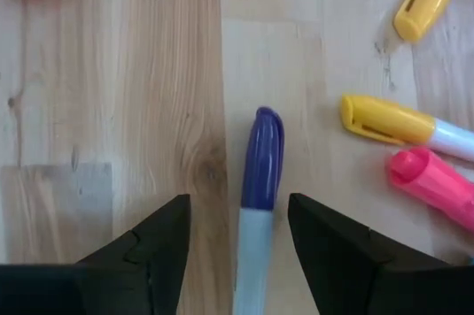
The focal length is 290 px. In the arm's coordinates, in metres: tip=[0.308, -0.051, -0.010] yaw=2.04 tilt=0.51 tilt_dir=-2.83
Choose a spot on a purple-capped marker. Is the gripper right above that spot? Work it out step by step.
Purple-capped marker: at (264, 155)
Where the gripper would land: (242, 208)
Offset right in the image ≈ 0.007 m
Offset up in the image ≈ 0.019 m
Image right, in the arm's axes = (cos(yaw), sin(yaw)) = (cos(2.04), sin(2.04)) = (-0.452, 0.892)
Image up, in the arm's axes = (-sin(yaw), cos(yaw)) = (-0.892, -0.452)
Move = offset right * image right + offset up * image up = 0.007 * (-0.452, 0.892) + 0.019 * (-0.892, -0.452) = (-0.020, -0.002) m
Goal = tip + move = (0.308, -0.051) + (-0.020, -0.002) = (0.288, -0.053) m
Distance to move = sqrt((-0.020)^2 + (-0.002)^2) = 0.02010 m
Lined up (within 0.02 m)? 0.02010 >= 0.02, so no
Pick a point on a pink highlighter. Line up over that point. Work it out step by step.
Pink highlighter: at (420, 173)
Where the gripper would land: (242, 208)
Offset right in the image ≈ 0.067 m
Offset up in the image ≈ 0.012 m
Image right, in the arm's axes = (cos(yaw), sin(yaw)) = (cos(2.04), sin(2.04)) = (-0.452, 0.892)
Image up, in the arm's axes = (-sin(yaw), cos(yaw)) = (-0.892, -0.452)
Move = offset right * image right + offset up * image up = 0.067 * (-0.452, 0.892) + 0.012 * (-0.892, -0.452) = (-0.041, 0.054) m
Goal = tip + move = (0.308, -0.051) + (-0.041, 0.054) = (0.267, 0.003) m
Distance to move = sqrt((-0.041)^2 + 0.054^2) = 0.068 m
Lined up to begin with (within 0.02 m)? 0.068 >= 0.02, so no
